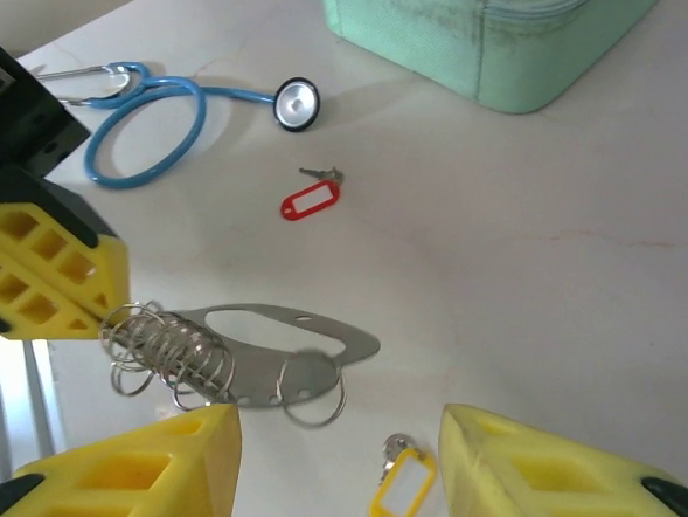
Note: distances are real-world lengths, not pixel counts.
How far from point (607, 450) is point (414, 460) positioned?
0.102 metres

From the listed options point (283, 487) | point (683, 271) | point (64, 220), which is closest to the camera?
point (64, 220)

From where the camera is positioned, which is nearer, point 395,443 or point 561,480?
point 561,480

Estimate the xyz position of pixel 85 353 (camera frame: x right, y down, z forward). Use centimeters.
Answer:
(-18.8, 6.9, 32.7)

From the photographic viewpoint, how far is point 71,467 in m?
0.065

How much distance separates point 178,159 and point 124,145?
0.074 meters

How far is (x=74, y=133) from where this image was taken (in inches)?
7.87

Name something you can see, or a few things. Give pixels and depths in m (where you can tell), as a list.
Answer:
- blue stethoscope (297, 104): 0.395 m
- keyring (313, 328)
- yellow-tagged key (402, 488): 0.249 m
- red-tagged key (311, 199): 0.357 m

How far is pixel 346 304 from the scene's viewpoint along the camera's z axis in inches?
12.26

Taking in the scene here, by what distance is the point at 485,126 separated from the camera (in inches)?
14.45

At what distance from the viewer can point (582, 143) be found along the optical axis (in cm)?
34.4

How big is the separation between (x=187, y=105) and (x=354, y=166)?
193 mm

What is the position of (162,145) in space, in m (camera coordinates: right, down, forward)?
(-0.169, -0.105, 0.423)

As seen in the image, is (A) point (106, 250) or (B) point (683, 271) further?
(B) point (683, 271)

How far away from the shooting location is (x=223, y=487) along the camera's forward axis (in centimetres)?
8.3

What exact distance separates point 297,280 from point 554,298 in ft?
0.557

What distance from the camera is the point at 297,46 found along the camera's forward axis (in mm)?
461

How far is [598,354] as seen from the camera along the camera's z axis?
26.8 centimetres
